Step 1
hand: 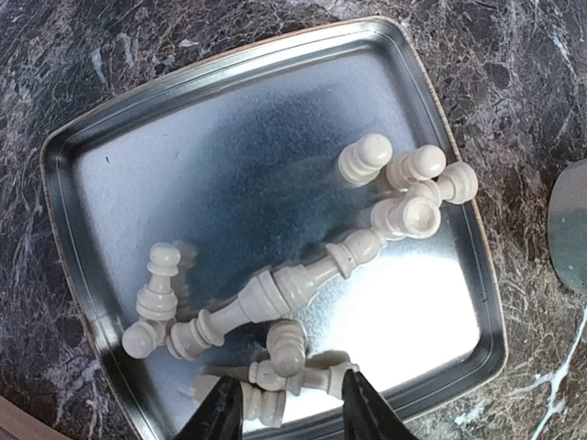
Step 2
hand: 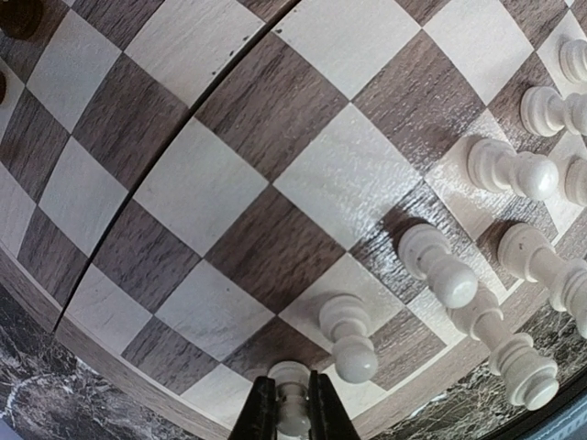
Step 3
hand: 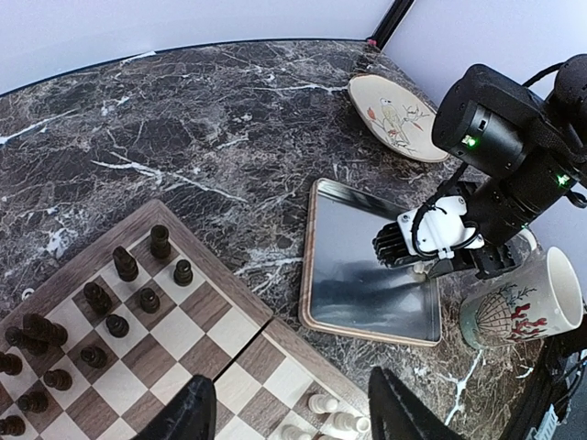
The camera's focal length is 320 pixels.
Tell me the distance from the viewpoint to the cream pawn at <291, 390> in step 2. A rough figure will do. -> The cream pawn at <291, 390> in step 2 sits about 0.08m away.
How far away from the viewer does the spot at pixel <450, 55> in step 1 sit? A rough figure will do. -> Its depth is about 0.13m.
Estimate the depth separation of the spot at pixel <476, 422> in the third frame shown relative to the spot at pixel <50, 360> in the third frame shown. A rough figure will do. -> The spot at pixel <476, 422> in the third frame shown is 0.11m farther back.
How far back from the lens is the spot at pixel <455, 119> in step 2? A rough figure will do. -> Looks like 0.08m.
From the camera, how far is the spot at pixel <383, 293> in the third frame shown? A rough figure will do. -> Approximately 0.32m.
